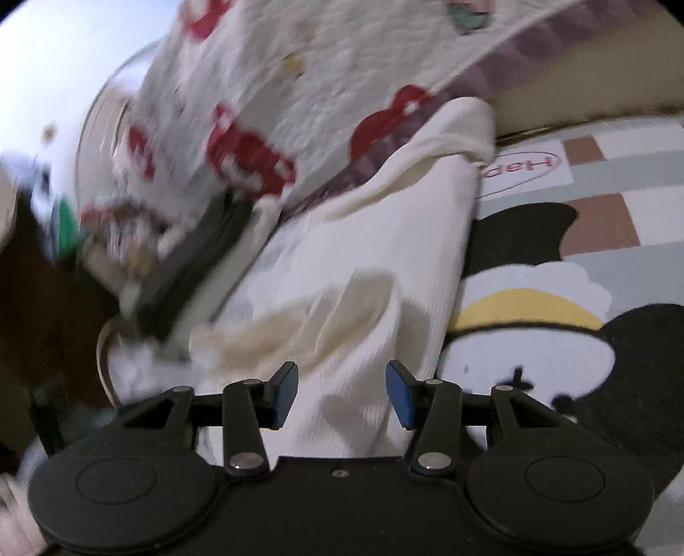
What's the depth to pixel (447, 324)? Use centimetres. 21.6 centimetres
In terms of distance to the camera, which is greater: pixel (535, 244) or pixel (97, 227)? pixel (97, 227)
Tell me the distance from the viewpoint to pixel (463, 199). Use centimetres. 29.4 centimetres
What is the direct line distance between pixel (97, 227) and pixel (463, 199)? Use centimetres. 106.4 centimetres
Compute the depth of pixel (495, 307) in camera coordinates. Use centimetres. 21.1 centimetres
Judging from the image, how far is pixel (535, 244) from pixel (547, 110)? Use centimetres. 24.0 centimetres
